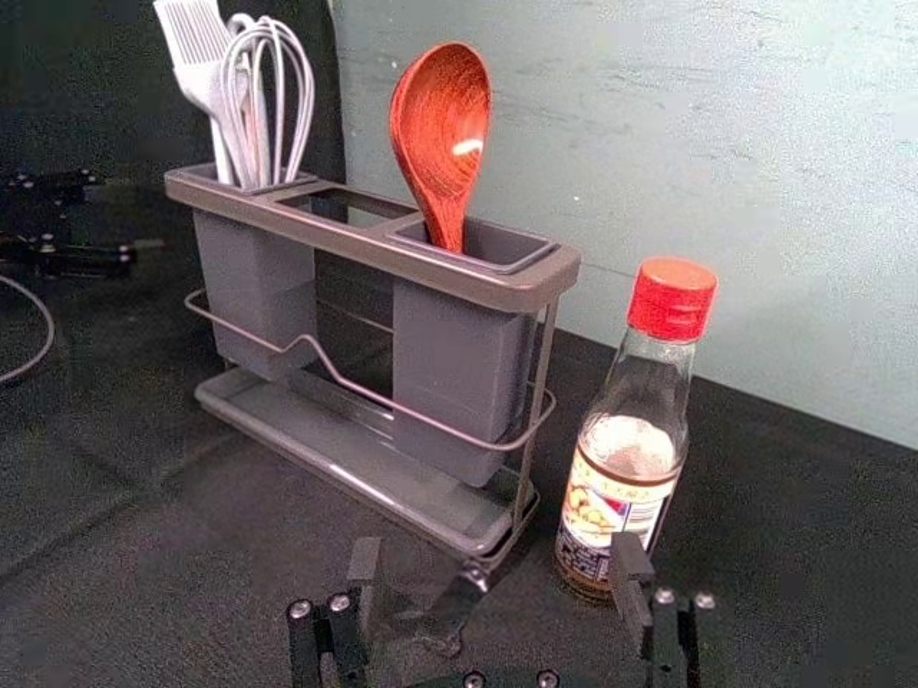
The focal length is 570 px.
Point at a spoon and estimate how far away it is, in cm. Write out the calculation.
Pixel: (441, 99)
Edges: (420, 208), (454, 43)
Apparent span = √((454 − 420)² + (208 − 43)²) = 168 px
Physical span ≈ 7.1 cm
Distance from the camera = focal length × physical span ÷ apparent span = 570 × 7.1 ÷ 168 = 24.1 cm
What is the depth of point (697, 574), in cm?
30.7
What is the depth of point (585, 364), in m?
0.483
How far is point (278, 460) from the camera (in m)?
0.355
